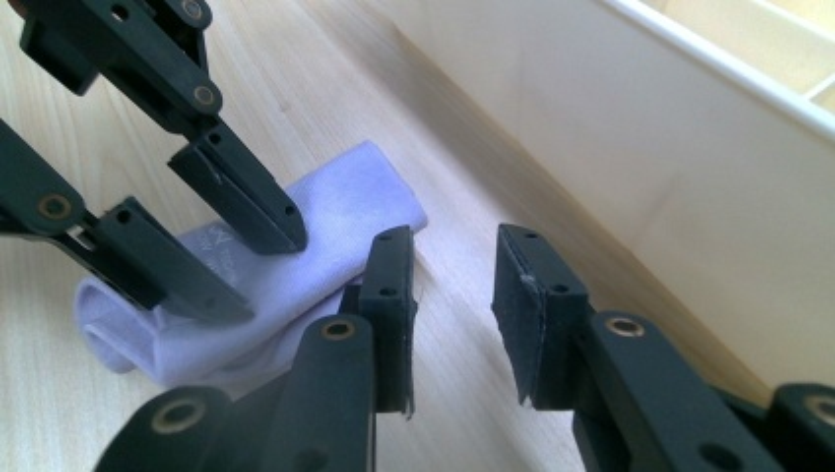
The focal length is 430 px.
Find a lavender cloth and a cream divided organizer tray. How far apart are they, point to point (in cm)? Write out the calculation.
Lavender cloth: at (355, 199), depth ≈ 13.1 cm
Cream divided organizer tray: at (662, 99), depth ≈ 9.2 cm
Offset in the image plane ≈ 7.4 cm
Depth offset = 13.1 − 9.2 = 3.9 cm
Straight-line distance = √(offset in the image plane² + depth offset²) = √(7.4² + 3.9²) = 8.4 cm
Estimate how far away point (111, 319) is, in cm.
11.8
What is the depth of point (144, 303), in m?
0.096
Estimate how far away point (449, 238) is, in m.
0.153
